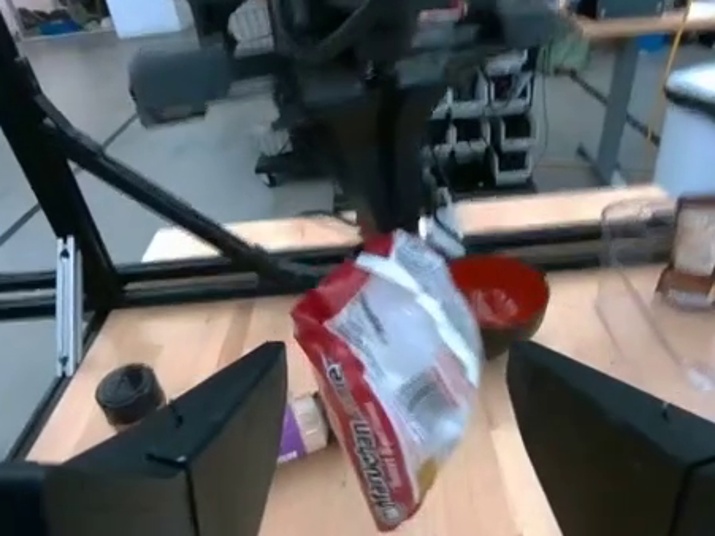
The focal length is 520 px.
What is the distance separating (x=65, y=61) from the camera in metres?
5.01

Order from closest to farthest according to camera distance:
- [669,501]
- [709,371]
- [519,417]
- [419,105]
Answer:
[669,501]
[519,417]
[419,105]
[709,371]

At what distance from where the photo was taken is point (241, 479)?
0.248 ft

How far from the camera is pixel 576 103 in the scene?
10.700ft

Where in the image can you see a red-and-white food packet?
(390, 379)

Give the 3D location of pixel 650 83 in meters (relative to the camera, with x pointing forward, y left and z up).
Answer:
(2.492, -1.413, 0.891)

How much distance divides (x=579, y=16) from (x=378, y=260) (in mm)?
2115

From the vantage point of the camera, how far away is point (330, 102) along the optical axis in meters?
0.20

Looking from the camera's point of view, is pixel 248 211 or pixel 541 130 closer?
pixel 248 211

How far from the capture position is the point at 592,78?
3.54m

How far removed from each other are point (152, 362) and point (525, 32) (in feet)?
1.58

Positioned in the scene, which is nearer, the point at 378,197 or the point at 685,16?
the point at 378,197

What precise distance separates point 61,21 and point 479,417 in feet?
20.70

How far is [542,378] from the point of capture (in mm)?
90

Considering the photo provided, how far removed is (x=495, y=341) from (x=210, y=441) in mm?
425

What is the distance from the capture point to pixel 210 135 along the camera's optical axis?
11.566 feet

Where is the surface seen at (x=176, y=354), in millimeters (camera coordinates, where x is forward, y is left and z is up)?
(554, 198, -95)

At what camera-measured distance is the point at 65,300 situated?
555 millimetres
